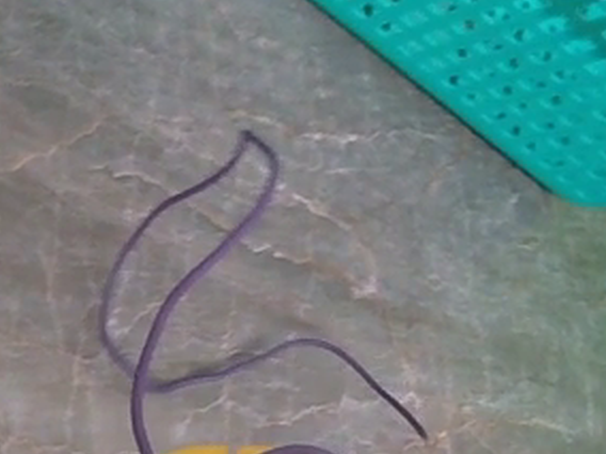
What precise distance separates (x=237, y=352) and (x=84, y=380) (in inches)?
1.88

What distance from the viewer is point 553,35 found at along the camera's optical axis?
248 millimetres

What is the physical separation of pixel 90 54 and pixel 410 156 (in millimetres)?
126

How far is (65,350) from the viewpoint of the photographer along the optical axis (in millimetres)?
208

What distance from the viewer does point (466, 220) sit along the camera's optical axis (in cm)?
31.8

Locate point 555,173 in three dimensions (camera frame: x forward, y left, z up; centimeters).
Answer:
(32.7, -9.5, 2.1)

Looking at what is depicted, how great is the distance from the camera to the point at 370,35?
293 millimetres

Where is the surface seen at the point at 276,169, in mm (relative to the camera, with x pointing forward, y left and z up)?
(267, 9, 18)

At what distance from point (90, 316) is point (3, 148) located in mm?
49

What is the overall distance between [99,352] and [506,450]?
0.156m

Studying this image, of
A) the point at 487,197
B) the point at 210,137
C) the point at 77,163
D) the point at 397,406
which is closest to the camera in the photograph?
the point at 77,163

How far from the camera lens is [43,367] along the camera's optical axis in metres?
0.204

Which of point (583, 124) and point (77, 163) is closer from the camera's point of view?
point (77, 163)

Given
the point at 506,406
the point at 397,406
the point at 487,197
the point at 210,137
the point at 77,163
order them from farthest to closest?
1. the point at 487,197
2. the point at 506,406
3. the point at 397,406
4. the point at 210,137
5. the point at 77,163

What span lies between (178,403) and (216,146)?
0.078 m

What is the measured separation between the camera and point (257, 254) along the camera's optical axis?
0.254 m

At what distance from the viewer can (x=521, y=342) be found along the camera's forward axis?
0.321 meters

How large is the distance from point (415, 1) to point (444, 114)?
0.071 m

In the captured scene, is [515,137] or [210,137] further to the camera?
[515,137]

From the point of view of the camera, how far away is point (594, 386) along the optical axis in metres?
0.341

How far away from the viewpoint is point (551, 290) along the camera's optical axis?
33.9 centimetres

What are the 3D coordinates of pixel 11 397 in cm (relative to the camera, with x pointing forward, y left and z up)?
(19.7, 7.0, -4.1)
